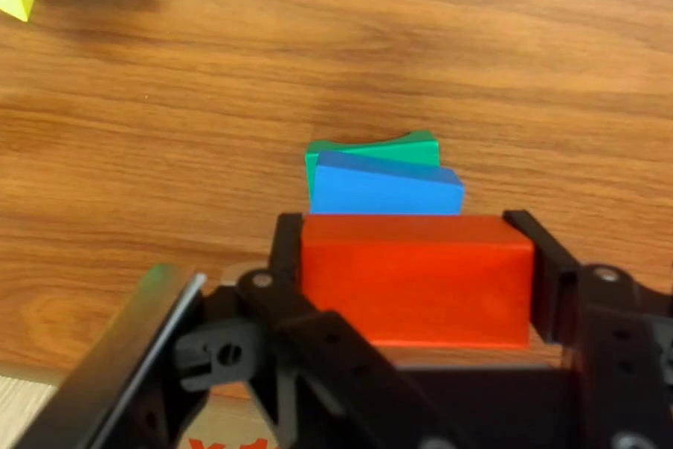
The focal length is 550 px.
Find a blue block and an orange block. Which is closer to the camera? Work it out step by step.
Blue block: at (366, 185), depth ≈ 22.8 cm
Orange block: at (422, 276), depth ≈ 14.0 cm
Comparison: 14.0 < 22.8
Answer: orange block
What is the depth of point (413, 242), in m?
0.141
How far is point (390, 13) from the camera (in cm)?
25.9
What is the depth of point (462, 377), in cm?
9.3
